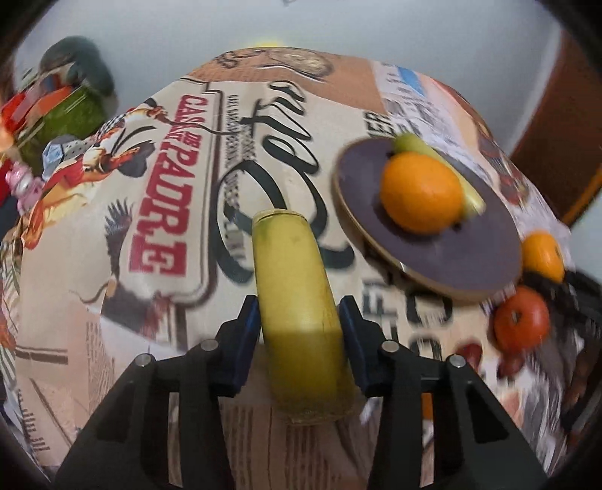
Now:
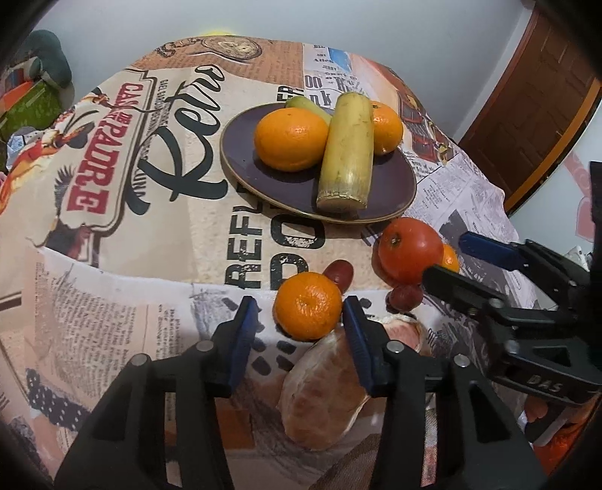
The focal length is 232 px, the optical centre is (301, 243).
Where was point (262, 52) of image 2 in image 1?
[333, 68]
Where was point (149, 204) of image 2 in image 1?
[252, 271]
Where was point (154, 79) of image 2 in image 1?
[220, 93]
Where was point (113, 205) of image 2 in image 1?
[196, 264]
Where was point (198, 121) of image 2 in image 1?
[293, 155]
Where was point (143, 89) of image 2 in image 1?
[208, 103]
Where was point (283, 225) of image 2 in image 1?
[416, 301]
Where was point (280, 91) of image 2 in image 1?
[367, 118]
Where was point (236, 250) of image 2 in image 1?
hidden
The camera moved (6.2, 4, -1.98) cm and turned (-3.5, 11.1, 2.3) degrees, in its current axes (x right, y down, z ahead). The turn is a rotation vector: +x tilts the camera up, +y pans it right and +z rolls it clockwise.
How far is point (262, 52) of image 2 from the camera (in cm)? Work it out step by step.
Same point in image 1: (333, 68)
Lens distortion: too large to triangulate
Depth by eye ≈ 35.2 cm
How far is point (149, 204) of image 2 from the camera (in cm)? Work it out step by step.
Same point in image 1: (252, 271)
Lens distortion: too large to triangulate
Depth by eye ≈ 14.9 cm
